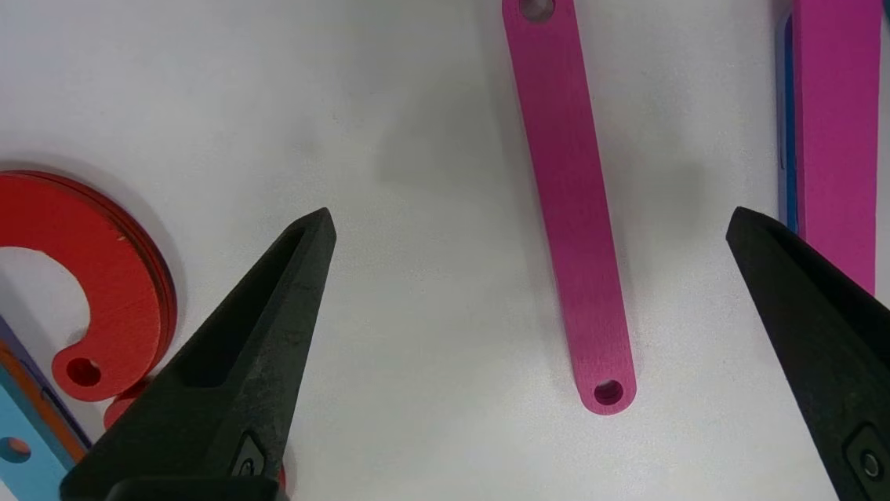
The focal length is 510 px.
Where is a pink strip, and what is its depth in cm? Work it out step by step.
Location: (549, 66)
Edge pixels: (539, 196), (603, 185)
Size in pixels = √((603 - 539)² + (196 - 185)²) = 65 px
True size ≈ 1.8 cm
Depth = focal length × true size / size in pixels = 510 × 1.8 / 65 = 14.1 cm
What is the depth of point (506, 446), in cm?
17.0
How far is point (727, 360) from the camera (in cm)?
16.3
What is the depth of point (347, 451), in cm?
16.9
